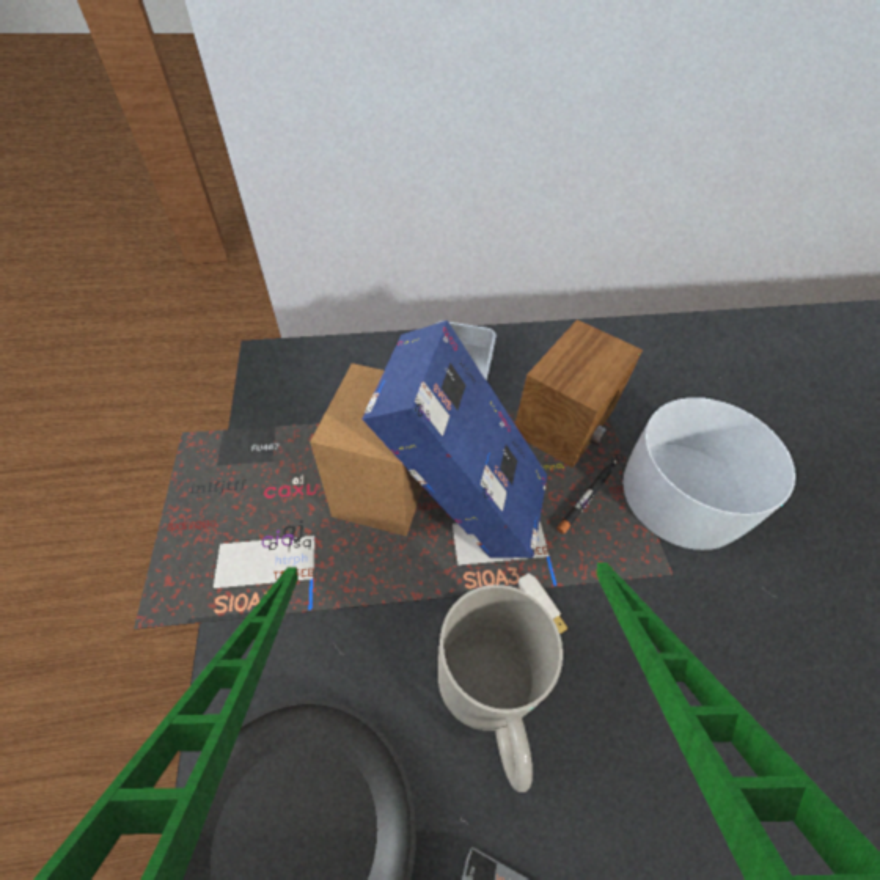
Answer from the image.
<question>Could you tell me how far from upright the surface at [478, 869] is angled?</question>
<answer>Around 43°</answer>
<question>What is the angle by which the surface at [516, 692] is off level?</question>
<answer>Around 0°</answer>
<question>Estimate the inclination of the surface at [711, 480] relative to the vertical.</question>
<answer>Around 90°</answer>
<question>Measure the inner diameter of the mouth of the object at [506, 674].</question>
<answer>Around 7.5 centimetres</answer>
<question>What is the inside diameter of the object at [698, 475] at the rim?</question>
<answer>Around 12.4 centimetres</answer>
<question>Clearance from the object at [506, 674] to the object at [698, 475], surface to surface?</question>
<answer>Around 16.6 centimetres</answer>
